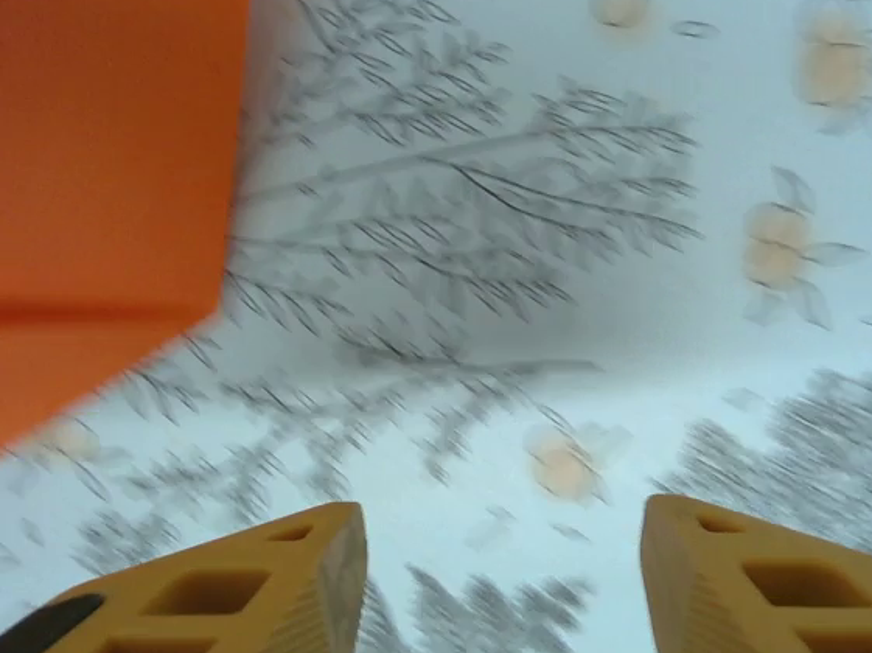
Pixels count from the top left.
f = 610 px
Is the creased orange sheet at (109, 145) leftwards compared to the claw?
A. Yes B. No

A. Yes

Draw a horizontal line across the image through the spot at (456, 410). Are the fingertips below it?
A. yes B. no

A. yes

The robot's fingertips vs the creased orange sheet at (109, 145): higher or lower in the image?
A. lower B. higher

A. lower

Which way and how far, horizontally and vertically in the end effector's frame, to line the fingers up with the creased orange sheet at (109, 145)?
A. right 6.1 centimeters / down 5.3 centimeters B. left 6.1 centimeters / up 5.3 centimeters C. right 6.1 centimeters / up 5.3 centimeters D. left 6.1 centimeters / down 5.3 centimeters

B. left 6.1 centimeters / up 5.3 centimeters

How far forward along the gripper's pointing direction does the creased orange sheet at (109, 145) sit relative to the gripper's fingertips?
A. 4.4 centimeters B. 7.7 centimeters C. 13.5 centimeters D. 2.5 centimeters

D. 2.5 centimeters

